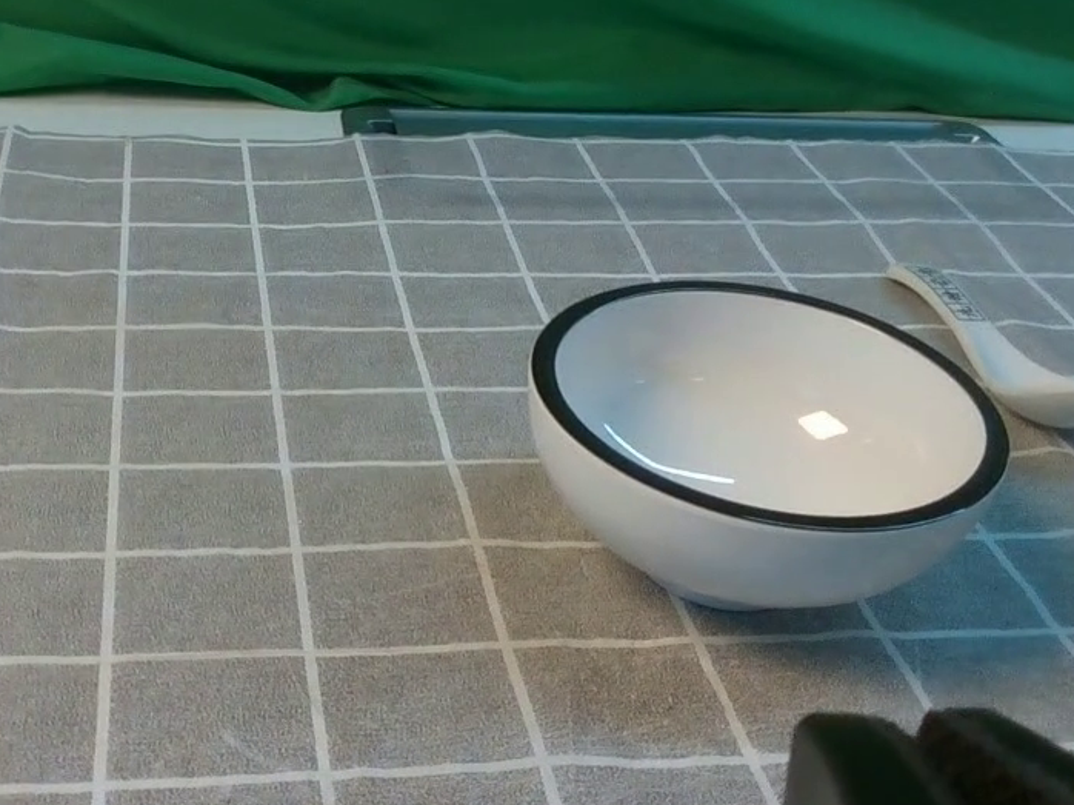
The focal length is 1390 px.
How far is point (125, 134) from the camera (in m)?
0.581
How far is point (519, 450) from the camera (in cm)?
40.9
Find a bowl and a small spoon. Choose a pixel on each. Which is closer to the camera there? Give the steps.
Bowl: pixel (776, 448), depth ≈ 37.2 cm
Small spoon: pixel (1063, 402), depth ≈ 42.4 cm
Depths: 37.2 < 42.4
Closer: bowl
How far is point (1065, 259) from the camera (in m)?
0.543
